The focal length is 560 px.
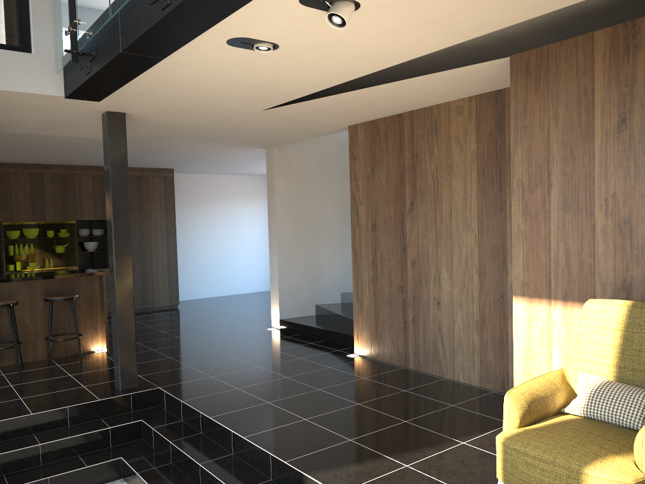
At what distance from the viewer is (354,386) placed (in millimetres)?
5353

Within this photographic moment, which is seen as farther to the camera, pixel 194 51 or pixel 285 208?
pixel 285 208

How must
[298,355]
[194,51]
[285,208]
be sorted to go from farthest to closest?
[285,208] → [298,355] → [194,51]

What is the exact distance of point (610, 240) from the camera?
11.1 ft

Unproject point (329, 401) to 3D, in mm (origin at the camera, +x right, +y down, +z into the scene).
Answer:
(64, 1340, 4942)

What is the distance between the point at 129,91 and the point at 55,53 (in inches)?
27.3

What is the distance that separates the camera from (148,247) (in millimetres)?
10517

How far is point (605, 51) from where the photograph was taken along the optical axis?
334 cm

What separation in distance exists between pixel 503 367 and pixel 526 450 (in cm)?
245

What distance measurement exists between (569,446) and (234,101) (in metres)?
3.85

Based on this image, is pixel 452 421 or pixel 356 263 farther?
pixel 356 263

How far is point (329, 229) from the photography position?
8.62 m

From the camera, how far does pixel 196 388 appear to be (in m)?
5.45

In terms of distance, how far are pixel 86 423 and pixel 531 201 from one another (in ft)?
13.9

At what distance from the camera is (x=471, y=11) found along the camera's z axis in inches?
118

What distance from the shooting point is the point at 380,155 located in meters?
6.11

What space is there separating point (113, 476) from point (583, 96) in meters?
4.60

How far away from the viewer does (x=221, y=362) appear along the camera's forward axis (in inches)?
253

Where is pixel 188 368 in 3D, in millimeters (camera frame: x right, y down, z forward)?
(-1493, 1324, 6199)

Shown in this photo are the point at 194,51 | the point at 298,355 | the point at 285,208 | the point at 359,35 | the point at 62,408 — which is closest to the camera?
the point at 359,35

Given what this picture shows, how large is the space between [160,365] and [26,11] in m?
3.78

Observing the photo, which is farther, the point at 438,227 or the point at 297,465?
the point at 438,227

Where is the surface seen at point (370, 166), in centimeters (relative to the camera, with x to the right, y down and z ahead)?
(53, -93, 625)
